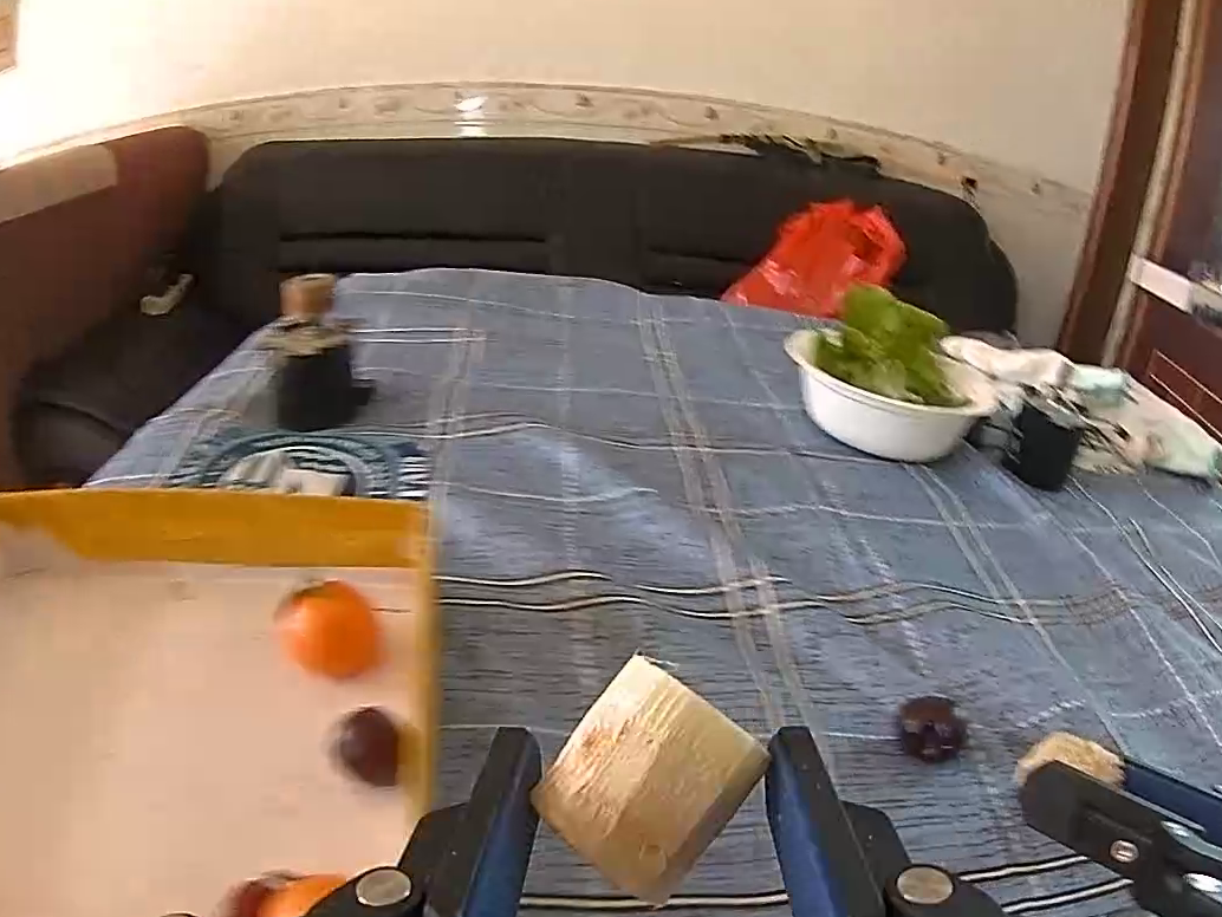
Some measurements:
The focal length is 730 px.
Suppose the small dark bottle at (x=313, y=366) is to be moved into the pale cut fruit chunk's column of the photo. Is the needed shift toward the right?
Yes
With only leftward moves allowed in the camera's view, which of the pale cut fruit chunk or the small dark bottle at (x=313, y=366) should be moved to close the gap between them?
The pale cut fruit chunk
